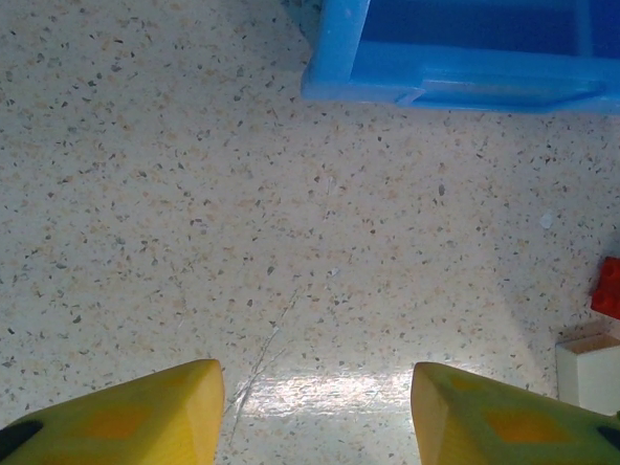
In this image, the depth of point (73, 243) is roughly 7 inches.
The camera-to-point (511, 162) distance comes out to 8 inches.
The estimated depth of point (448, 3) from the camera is 8 inches.
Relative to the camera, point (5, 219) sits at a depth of 7 inches.
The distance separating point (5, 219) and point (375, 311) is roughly 7 inches.
